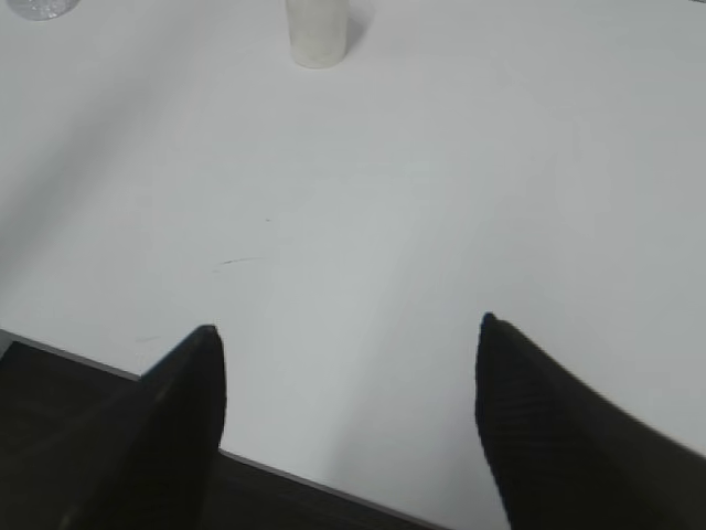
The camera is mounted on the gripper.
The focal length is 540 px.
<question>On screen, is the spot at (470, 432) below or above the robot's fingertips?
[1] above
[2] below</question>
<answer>2</answer>
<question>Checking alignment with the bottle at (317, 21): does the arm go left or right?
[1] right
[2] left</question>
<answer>2</answer>
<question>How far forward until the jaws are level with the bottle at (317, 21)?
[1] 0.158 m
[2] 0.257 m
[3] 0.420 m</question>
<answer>3</answer>
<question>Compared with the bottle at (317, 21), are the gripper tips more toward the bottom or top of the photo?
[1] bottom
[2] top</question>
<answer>1</answer>
